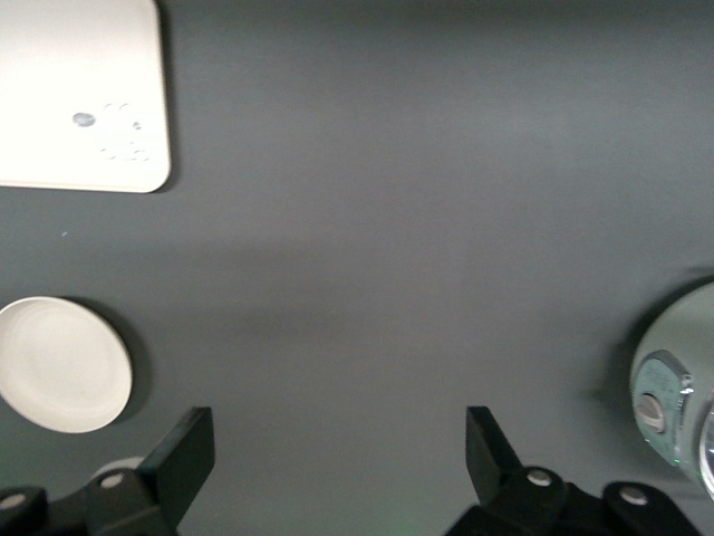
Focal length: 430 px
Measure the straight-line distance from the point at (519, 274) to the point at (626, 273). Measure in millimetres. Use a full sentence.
The straight-line distance between the point at (519, 274) and the point at (626, 273) is 122 mm.
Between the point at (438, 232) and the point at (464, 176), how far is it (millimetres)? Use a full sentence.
The vector from the point at (464, 176) to the point at (438, 232) has a length of 69 mm.
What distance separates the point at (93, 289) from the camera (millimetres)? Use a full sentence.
Seen from the camera, the point at (93, 289) lies at a depth of 560 mm.
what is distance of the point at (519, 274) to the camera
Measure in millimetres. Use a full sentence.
As far as I can tell, the point at (519, 274) is 508 mm from the camera.
